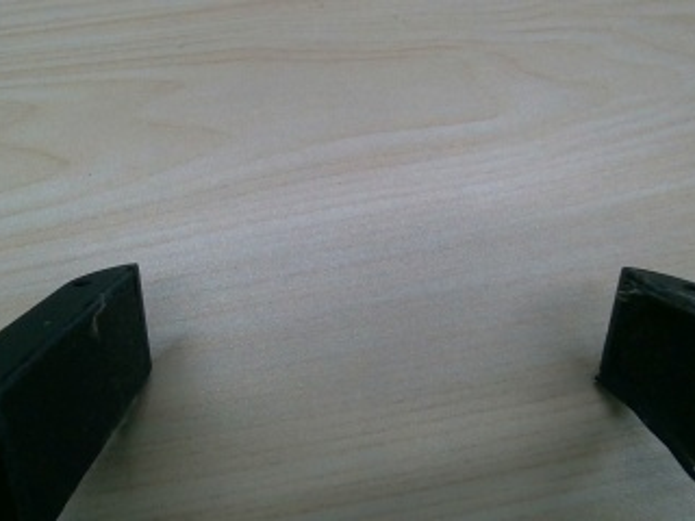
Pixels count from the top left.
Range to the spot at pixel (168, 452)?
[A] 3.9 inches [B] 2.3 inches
A
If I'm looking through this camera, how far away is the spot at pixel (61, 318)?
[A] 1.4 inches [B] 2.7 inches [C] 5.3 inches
B
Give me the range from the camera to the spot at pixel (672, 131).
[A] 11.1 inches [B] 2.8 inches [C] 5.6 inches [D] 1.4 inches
C
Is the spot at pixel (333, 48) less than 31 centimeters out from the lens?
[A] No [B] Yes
B
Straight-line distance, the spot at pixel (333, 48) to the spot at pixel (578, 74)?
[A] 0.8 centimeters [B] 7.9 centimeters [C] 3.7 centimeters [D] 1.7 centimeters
B
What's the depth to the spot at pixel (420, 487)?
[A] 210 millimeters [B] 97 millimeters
B
